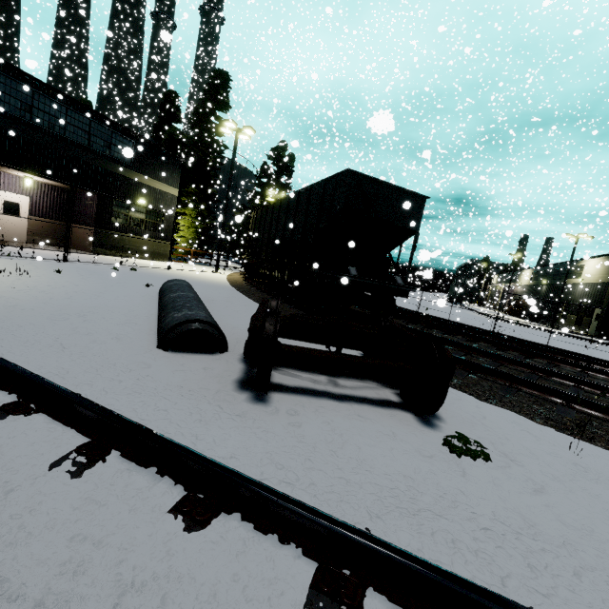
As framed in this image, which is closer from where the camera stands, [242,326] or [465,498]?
[465,498]

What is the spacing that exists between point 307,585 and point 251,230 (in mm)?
18898

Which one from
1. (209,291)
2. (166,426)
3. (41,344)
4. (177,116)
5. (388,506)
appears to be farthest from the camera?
(177,116)

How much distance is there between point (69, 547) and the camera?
1.41m

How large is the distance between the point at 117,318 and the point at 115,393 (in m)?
3.46

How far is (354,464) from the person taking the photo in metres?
2.56

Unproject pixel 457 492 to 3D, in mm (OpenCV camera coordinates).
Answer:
(1251, 1539, 2494)

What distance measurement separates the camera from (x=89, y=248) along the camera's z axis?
18.1 metres

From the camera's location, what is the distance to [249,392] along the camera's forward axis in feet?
11.9

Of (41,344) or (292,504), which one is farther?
(41,344)

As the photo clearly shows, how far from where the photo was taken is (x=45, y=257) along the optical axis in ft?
41.4

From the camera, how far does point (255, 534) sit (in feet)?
5.37

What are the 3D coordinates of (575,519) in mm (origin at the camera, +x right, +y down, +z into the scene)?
(2186, 1733, 2459)

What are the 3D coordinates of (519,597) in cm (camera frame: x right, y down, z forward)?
(111, 152, 158)

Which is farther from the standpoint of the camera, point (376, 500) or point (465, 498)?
point (465, 498)

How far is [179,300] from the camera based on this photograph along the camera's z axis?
20.0ft

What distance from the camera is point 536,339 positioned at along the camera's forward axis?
1573cm

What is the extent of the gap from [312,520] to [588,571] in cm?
183

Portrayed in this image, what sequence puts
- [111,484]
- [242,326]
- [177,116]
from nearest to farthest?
[111,484] < [242,326] < [177,116]

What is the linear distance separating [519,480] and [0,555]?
12.2 feet

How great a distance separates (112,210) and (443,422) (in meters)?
21.5

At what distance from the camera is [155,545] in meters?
1.49

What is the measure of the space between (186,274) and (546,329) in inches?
1204
